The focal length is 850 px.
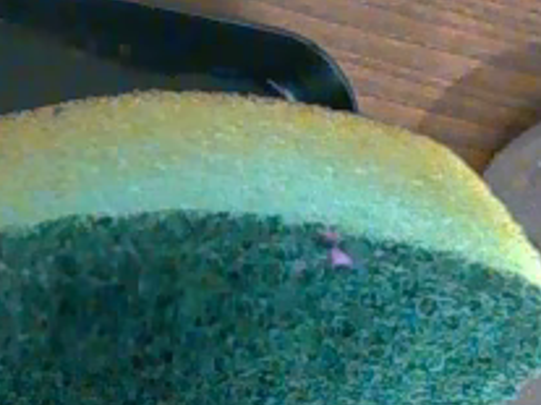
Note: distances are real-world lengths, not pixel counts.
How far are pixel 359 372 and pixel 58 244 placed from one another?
30 mm

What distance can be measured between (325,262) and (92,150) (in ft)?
0.07

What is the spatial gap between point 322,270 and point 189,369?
0.01 metres

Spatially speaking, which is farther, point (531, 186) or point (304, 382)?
point (531, 186)

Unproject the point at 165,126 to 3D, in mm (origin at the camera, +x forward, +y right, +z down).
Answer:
(76, -9, -7)

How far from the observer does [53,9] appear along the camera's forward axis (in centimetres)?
22.8

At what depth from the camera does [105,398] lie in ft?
0.24

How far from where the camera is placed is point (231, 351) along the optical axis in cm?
7.3

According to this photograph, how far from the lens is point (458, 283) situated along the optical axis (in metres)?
0.08

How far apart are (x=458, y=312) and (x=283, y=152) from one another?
0.02 metres

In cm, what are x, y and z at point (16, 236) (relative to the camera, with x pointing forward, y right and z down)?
(6.7, -2.1, 0.3)

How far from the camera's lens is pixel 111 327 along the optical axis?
0.07 m

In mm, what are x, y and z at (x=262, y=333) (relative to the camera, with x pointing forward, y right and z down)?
(73, -1, 11)

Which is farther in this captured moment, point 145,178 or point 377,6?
point 377,6

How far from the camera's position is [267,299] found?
0.235ft

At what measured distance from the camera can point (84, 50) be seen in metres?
0.24

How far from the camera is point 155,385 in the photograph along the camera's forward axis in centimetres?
7.3

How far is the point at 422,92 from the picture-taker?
26.1 centimetres
